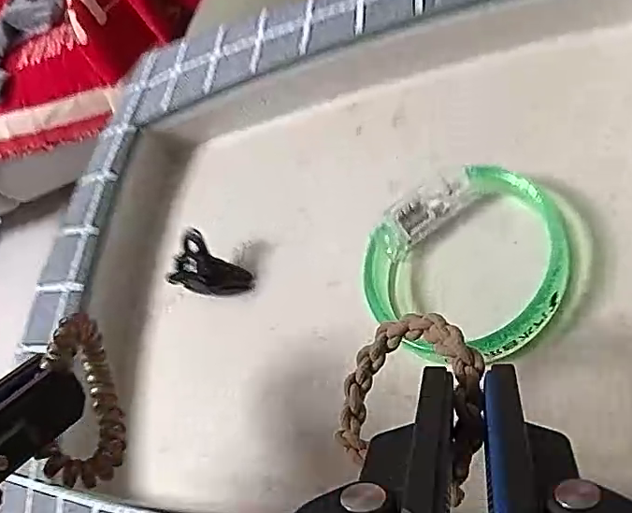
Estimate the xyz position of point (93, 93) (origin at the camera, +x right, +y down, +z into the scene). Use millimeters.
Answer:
(-420, -285, 973)

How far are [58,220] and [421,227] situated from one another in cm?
164.3

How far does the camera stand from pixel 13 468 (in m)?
0.151

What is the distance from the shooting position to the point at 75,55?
0.947 m

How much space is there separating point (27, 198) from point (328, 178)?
55.81 inches

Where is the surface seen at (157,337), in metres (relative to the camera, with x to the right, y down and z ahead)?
(-0.081, 0.040, 0.281)

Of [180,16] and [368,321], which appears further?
[180,16]

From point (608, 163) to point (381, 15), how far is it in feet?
0.590

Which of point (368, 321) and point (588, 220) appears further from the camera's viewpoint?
point (368, 321)

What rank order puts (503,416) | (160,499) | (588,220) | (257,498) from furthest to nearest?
(160,499) > (257,498) > (588,220) > (503,416)

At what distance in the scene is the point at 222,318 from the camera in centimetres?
26.3

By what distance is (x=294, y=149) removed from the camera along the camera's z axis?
0.956 ft

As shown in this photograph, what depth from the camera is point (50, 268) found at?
14.89 inches

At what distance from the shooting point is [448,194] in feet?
0.731

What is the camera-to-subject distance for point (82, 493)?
272 millimetres

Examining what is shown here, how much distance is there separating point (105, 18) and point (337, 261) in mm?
740

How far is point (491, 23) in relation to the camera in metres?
0.238

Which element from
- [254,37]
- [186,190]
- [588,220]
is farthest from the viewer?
[254,37]

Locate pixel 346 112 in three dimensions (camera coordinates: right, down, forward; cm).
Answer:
(1.4, -7.2, 28.5)

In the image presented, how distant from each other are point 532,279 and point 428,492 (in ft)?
0.440

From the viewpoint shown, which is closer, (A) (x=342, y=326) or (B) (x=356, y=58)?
(A) (x=342, y=326)

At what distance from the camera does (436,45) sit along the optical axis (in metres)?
0.254

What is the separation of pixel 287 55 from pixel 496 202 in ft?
0.649
